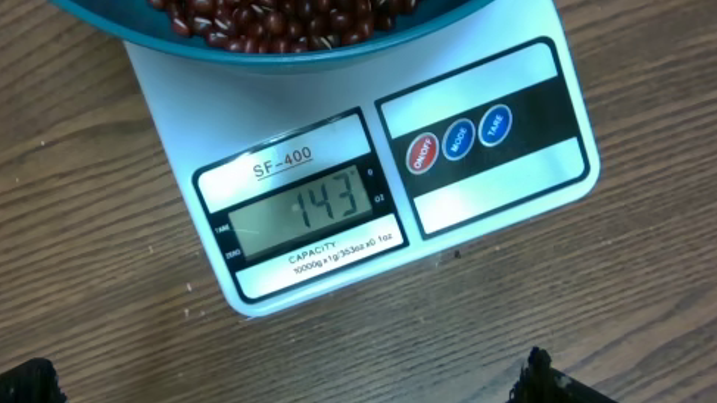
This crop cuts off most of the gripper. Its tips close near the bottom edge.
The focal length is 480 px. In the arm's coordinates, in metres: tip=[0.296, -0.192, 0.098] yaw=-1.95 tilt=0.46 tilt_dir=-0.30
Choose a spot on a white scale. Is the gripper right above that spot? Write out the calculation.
White scale: at (358, 165)
Spot straight below the gripper: (303, 306)
Error right in the picture ≈ 0.020 m
Error up in the picture ≈ 0.054 m
Picture right, in the arm's axes = (cos(yaw), sin(yaw)) = (cos(-1.95), sin(-1.95)) = (-0.370, -0.929)
Picture up, in the arm's axes = (-sin(yaw), cos(yaw)) = (0.929, -0.370)
Move = error right · picture right + error up · picture up = 0.020 · (-0.370, -0.929) + 0.054 · (0.929, -0.370) = (0.043, -0.039) m
New position = tip + move = (0.296, -0.192) + (0.043, -0.039) = (0.339, -0.231) m
Length of the move = √(0.043² + (-0.039)²) = 0.058 m
Lined up (within 0.02 m)? 0.058 ≥ 0.02, so no
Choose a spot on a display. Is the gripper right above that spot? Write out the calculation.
Display: at (326, 202)
Spot straight below the gripper: (303, 306)
Error right in the picture ≈ 0.009 m
Error up in the picture ≈ 0.040 m
Picture right, in the arm's axes = (cos(yaw), sin(yaw)) = (cos(-1.95), sin(-1.95)) = (-0.370, -0.929)
Picture up, in the arm's axes = (-sin(yaw), cos(yaw)) = (0.929, -0.370)
Move = error right · picture right + error up · picture up = 0.009 · (-0.370, -0.929) + 0.040 · (0.929, -0.370) = (0.034, -0.023) m
New position = tip + move = (0.296, -0.192) + (0.034, -0.023) = (0.330, -0.215) m
Length of the move = √(0.034² + (-0.023)²) = 0.041 m
Lined up (within 0.02 m)? 0.041 ≥ 0.02, so no
